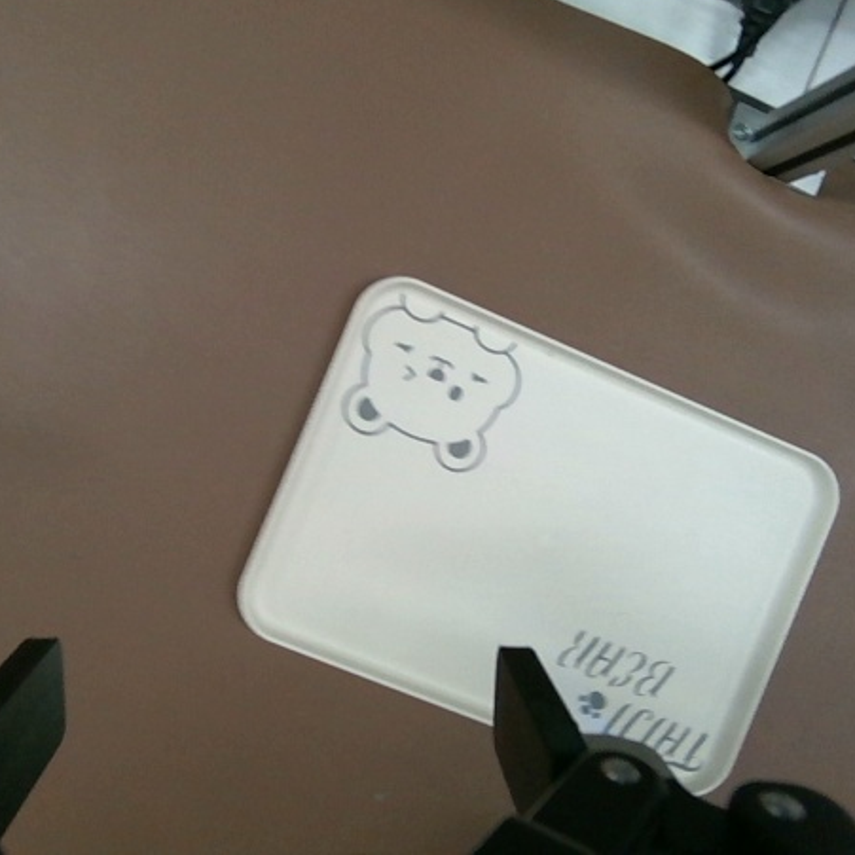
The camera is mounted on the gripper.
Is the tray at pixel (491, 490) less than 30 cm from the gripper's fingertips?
No
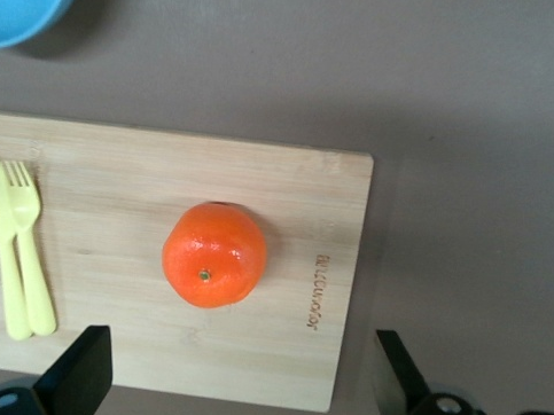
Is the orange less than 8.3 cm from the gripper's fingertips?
No
